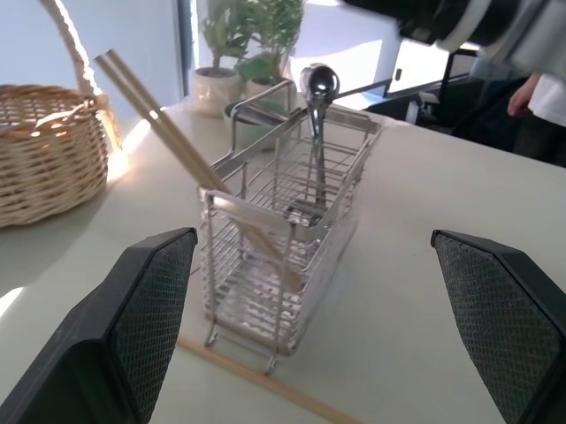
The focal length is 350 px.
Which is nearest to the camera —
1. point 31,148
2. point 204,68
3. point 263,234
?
point 263,234

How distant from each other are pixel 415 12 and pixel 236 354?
0.919 feet

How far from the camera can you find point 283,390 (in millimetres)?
255

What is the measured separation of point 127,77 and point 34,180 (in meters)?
0.237

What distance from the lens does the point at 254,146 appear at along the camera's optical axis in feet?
0.876

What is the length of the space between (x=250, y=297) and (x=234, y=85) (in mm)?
500

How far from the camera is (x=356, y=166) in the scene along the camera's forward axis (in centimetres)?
25.1

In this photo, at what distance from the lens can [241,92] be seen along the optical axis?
0.663 m

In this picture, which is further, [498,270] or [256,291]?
[256,291]

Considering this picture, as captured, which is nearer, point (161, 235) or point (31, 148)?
point (161, 235)

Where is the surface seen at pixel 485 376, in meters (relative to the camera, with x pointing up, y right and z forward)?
(-0.036, 0.045, 0.077)

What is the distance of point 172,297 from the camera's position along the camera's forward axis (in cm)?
8.3

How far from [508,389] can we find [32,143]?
412 mm

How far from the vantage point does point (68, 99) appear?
449 millimetres

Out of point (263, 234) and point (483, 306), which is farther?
point (263, 234)

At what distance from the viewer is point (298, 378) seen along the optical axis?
0.264 meters

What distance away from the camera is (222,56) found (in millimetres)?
672

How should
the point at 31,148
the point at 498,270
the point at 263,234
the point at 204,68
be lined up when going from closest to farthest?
1. the point at 498,270
2. the point at 263,234
3. the point at 31,148
4. the point at 204,68

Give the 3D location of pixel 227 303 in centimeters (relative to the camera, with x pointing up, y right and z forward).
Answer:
(-6.7, -4.1, 26.4)

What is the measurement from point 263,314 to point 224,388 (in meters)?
0.059

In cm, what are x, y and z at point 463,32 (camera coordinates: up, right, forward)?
(12.5, 12.4, 23.8)

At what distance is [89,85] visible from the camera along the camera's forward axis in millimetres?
417

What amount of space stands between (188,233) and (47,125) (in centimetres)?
34.4
